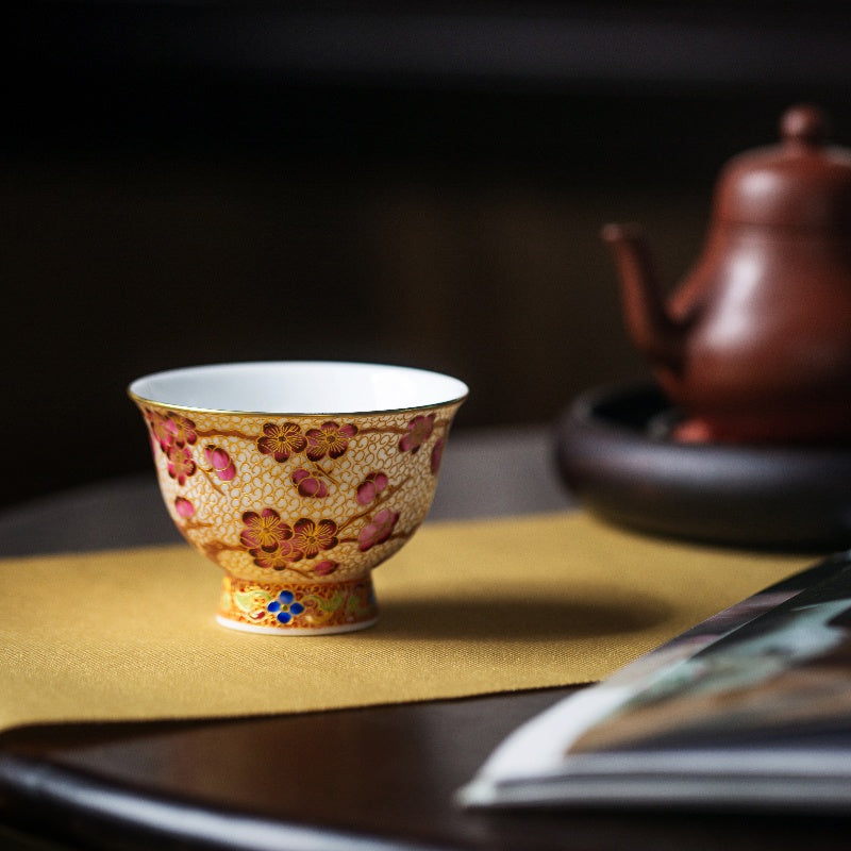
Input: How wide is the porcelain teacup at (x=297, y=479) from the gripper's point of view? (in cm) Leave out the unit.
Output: 6.1
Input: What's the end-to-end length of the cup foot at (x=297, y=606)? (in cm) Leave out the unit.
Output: 3.5
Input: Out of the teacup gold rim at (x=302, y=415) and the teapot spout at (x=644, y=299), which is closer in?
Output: teacup gold rim
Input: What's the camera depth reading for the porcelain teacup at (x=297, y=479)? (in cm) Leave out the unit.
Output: 46.8
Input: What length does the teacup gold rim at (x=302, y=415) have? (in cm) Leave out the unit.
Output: 7.5
